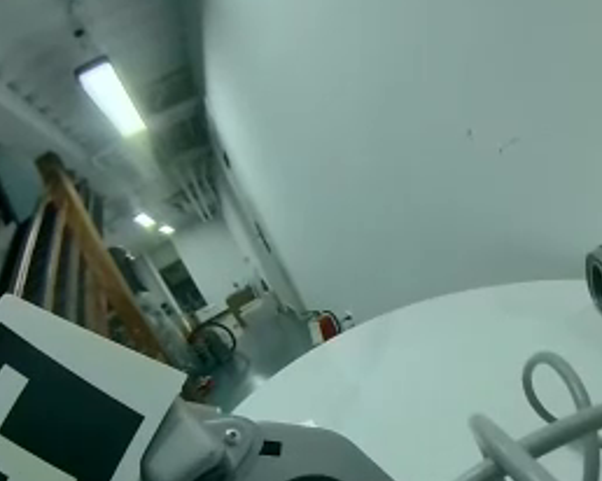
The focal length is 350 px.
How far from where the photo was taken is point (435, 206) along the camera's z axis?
2.304 ft

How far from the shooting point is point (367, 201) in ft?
3.355

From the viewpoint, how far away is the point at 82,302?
6.569 ft

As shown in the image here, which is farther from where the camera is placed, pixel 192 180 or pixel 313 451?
pixel 192 180

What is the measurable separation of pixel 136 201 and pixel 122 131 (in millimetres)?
1616

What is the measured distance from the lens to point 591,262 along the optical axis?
27.4cm

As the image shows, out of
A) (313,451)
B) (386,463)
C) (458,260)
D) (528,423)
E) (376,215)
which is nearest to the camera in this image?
(313,451)

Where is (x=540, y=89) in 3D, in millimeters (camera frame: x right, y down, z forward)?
(268, -205, 385)

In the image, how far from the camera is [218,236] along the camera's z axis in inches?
170.20

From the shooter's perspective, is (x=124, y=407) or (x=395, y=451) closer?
(x=124, y=407)

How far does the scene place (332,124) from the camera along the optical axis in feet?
3.422

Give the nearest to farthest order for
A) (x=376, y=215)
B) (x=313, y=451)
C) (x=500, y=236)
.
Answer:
1. (x=313, y=451)
2. (x=500, y=236)
3. (x=376, y=215)

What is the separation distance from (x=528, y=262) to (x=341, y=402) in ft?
1.225

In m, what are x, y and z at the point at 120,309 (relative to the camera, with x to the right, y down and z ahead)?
(-1.349, 0.425, 2.568)

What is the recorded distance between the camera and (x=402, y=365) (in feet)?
1.177

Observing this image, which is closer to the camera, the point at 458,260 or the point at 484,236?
the point at 484,236

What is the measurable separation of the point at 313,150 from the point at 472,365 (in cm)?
106.2

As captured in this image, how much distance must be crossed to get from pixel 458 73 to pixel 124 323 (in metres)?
2.688

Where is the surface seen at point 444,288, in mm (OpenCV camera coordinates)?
(327, 96, 772)

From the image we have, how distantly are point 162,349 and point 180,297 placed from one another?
1704mm

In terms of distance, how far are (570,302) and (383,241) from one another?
2.292ft

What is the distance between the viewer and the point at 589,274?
28.4 centimetres

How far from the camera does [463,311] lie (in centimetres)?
42.2
